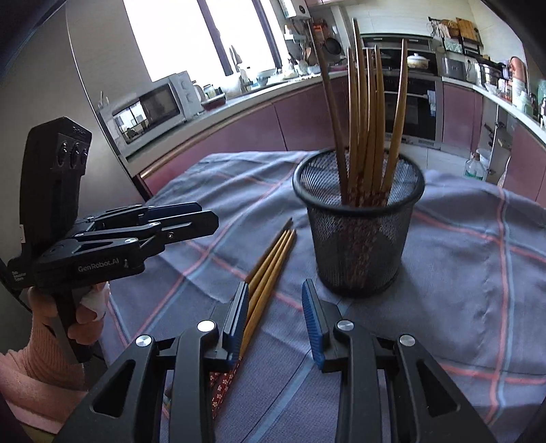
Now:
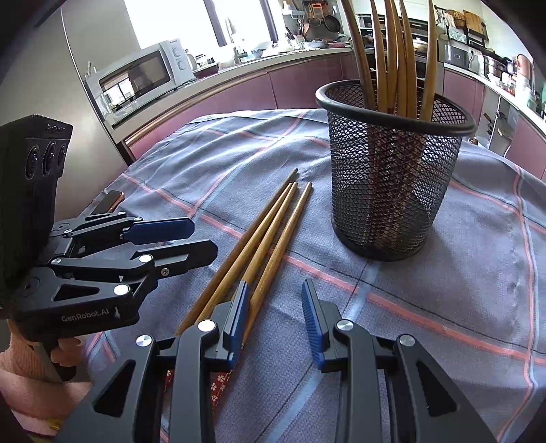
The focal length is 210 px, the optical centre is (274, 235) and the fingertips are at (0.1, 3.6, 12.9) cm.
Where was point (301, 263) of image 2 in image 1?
[289, 300]
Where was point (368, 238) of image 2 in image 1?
[340, 281]
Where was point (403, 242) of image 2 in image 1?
[371, 283]
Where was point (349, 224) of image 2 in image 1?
[326, 270]
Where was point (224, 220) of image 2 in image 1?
[232, 263]
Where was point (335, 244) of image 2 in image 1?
[317, 285]
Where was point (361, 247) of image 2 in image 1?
[336, 287]
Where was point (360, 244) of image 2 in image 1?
[335, 285]
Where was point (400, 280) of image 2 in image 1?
[368, 314]
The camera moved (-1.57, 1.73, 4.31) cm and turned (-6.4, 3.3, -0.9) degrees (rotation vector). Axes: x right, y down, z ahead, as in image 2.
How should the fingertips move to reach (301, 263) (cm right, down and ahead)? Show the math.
Match in image 1: (289, 300)
Lens distortion: small
With the camera's turn undone = (289, 300) rotated by (6.4, -3.3, 0.9) degrees = (276, 275)
Disparity in x = 276 - 301 = -25 px
Pixels from centre = 276 - 274 = 2 px
Depth = (focal length · move right - pixels from centre · move ahead) / disparity = (210 · (-1.57) - 2 · 4.31) / (-25) = (-329.7 - 8.62) / (-25) = -338.32 / (-25) = 13.5 cm
Right of the camera = (x - centre x) · depth / focal length = (301 - 274) · 13.5 / 210 = 1.7 cm
Down from the camera = (y - centre y) · depth / focal length = (263 - 235) · 13.5 / 210 = 1.8 cm
Offset = (right, down, depth) - fingertips = (1.7, 1.8, 13.5) - (0.1, 3.6, 12.9) = (1.6, -1.8, 0.6) cm
Is that point where the fingertips would close? maybe
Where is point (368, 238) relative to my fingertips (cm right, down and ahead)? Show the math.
Match in image 1: (340, 281)
Lens distortion: small
With the camera's turn undone = (340, 281) rotated by (6.4, -3.3, 0.9) degrees = (325, 257)
Disparity in x = 325 - 368 = -43 px
Pixels from centre = 325 - 274 = 51 px
Depth = (focal length · move right - pixels from centre · move ahead) / disparity = (210 · (-1.57) - 51 · 4.31) / (-43) = (-329.7 - 219.81) / (-43) = -549.51 / (-43) = 12.8 cm
Right of the camera ≈ 6.2 cm
Down from the camera ≈ 0.2 cm
Offset = (right, down, depth) - fingertips = (6.2, 0.2, 12.8) - (0.1, 3.6, 12.9) = (6.1, -3.4, -0.1) cm
Is that point where the fingertips would close? no
